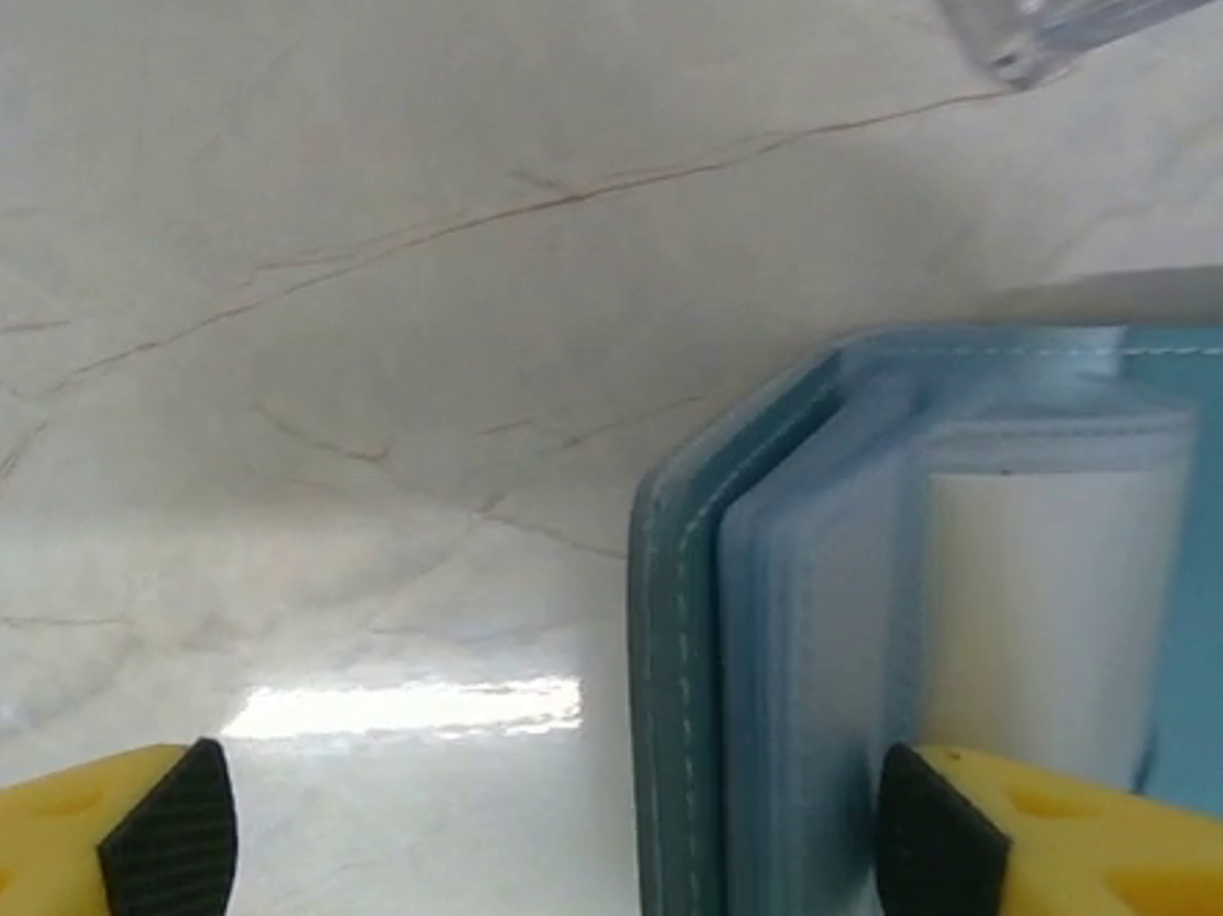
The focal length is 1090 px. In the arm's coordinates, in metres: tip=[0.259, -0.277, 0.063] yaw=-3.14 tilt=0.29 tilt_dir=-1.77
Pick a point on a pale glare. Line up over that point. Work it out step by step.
Pale glare: pixel (402, 704)
Where the gripper would land: (530, 610)
Error right in the image ≈ -0.016 m
Error up in the image ≈ -0.013 m
Image right, in the arm's axes = (cos(yaw), sin(yaw)) = (cos(-3.14), sin(-3.14)) = (-1.000, -0.002)
Image up, in the arm's axes = (-sin(yaw), cos(yaw)) = (0.002, -1.000)
Move = error right × image right + error up × image up = -0.016 × (-1.000, -0.002) + (-0.013) × (0.002, -1.000) = (0.016, 0.013) m
Goal = tip + move = (0.259, -0.277) + (0.016, 0.013) = (0.275, -0.264) m
Length of the move = √(0.016² + 0.013²) = 0.021 m
Lined up to begin with (within 0.02 m)? 0.021 ≥ 0.02, so no
